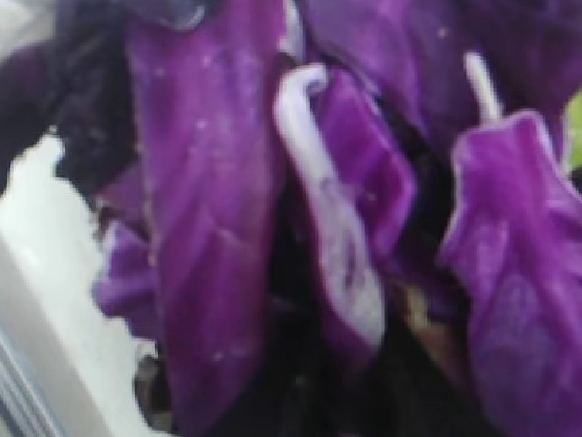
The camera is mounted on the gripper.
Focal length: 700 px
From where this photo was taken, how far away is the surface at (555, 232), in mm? Depth: 104 mm.
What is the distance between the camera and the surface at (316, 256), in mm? It's 100 mm away.
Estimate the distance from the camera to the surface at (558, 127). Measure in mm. Roughly 98 mm from the viewpoint.
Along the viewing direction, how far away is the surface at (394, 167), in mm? Close to 99 mm.
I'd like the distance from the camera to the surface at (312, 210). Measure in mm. Close to 97 mm.
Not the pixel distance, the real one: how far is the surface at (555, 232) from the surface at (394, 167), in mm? I get 27 mm.
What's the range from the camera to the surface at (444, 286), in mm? 110 mm.
